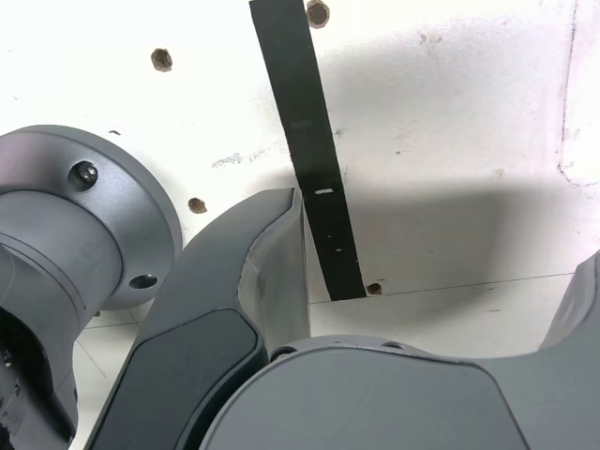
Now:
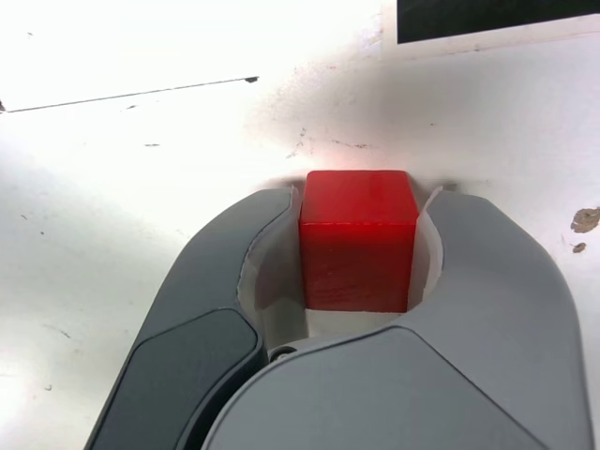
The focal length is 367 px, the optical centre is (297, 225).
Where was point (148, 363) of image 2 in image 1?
on the gripper
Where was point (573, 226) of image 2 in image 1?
out of view
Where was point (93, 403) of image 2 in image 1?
out of view
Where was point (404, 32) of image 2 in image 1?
out of view
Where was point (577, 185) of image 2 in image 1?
out of view
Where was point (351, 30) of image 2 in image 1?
out of view
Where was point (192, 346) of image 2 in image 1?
on the gripper
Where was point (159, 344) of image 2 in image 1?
on the gripper
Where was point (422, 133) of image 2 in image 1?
out of view
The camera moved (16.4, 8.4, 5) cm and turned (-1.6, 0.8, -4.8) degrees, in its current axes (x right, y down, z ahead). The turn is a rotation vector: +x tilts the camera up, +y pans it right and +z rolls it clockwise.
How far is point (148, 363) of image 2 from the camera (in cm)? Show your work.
Match in image 1: it moves with the camera, so can't triangulate
Depth: about 6.7 cm
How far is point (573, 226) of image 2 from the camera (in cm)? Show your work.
Match in image 1: out of view, so can't triangulate
Depth: about 15.1 cm
